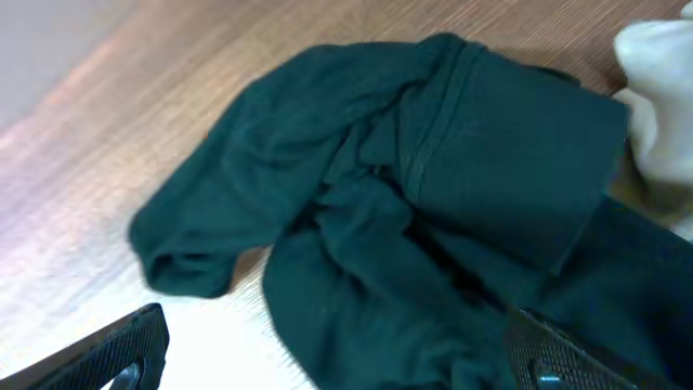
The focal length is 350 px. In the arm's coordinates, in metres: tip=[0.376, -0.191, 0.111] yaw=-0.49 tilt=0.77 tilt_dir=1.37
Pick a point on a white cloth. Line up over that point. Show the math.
White cloth: pixel (661, 99)
Going straight down, the gripper lands at: (386, 315)
Gap right in the image ≈ 0.136 m
Gap up in the image ≈ 0.101 m
Image right, in the arm's axes = (cos(yaw), sin(yaw)) = (cos(-0.49), sin(-0.49)) = (0.882, -0.471)
Image up, in the arm's axes = (-sin(yaw), cos(yaw)) = (0.471, 0.882)
Move = gap right × image right + gap up × image up = 0.136 × (0.882, -0.471) + 0.101 × (0.471, 0.882) = (0.168, 0.025) m
Goal = tip + move = (0.376, -0.191) + (0.168, 0.025) = (0.544, -0.166) m
Length of the move = √(0.168² + 0.025²) = 0.170 m
Already lined up (within 0.02 m)? 0.170 ≥ 0.02, so no
